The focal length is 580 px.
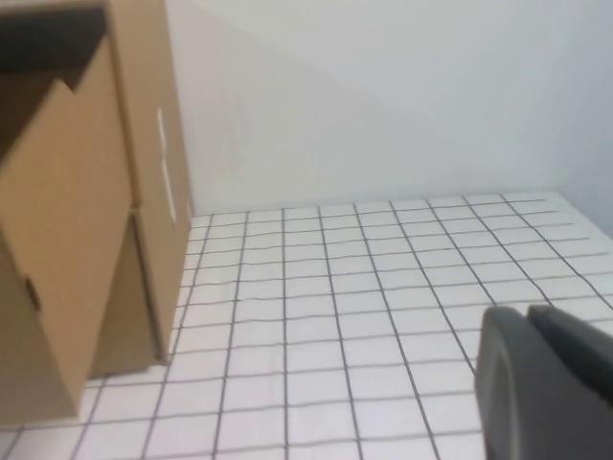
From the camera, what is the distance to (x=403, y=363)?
455mm

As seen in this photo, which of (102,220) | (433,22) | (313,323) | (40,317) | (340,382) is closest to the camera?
(40,317)

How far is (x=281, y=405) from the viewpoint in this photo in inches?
16.50

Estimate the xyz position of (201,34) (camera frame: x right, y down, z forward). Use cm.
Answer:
(-10.9, -22.6, 65.3)

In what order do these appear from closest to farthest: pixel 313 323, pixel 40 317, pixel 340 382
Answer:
pixel 40 317 → pixel 340 382 → pixel 313 323

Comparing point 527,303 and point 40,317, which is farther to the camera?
point 527,303

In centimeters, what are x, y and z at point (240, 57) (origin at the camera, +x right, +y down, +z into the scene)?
(-6.6, -20.5, 66.7)

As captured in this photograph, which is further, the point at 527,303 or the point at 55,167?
the point at 527,303

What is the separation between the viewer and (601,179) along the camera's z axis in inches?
29.60

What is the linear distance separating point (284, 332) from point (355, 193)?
11.80 inches

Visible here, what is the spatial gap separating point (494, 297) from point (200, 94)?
0.400 metres

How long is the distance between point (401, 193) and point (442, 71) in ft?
0.524

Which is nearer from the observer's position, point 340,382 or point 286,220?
point 340,382

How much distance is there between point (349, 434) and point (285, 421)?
0.045 metres

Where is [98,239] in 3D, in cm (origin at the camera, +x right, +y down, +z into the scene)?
(-10.8, 0.2, 31.4)

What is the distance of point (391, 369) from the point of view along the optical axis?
0.450m

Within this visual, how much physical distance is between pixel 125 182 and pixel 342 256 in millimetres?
291

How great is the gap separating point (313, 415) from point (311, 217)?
0.356 metres

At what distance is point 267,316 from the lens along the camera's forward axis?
1.731ft

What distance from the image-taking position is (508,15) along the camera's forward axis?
0.653 meters

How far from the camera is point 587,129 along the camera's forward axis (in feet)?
2.364

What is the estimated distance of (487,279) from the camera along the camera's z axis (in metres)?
0.565

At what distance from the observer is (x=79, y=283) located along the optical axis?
276 mm
